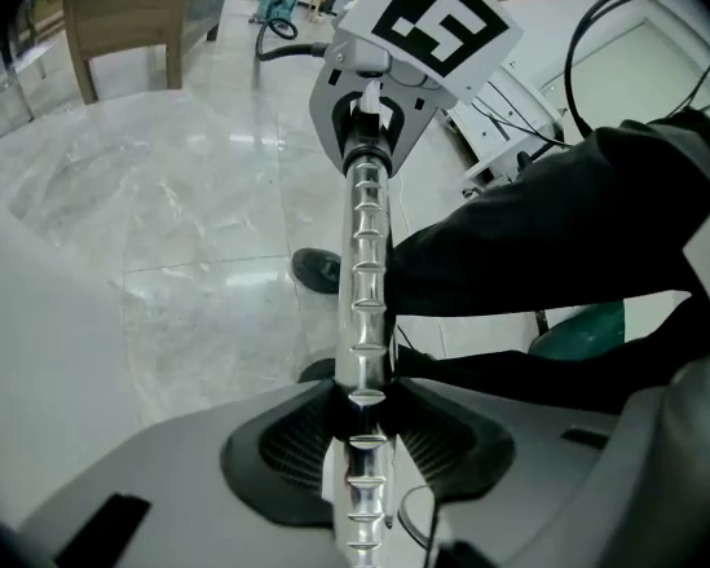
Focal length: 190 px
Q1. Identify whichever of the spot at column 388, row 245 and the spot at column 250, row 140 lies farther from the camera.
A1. The spot at column 250, row 140.

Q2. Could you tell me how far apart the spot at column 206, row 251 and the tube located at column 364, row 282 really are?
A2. About 0.459 m.

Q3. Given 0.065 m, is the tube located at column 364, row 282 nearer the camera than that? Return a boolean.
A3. False

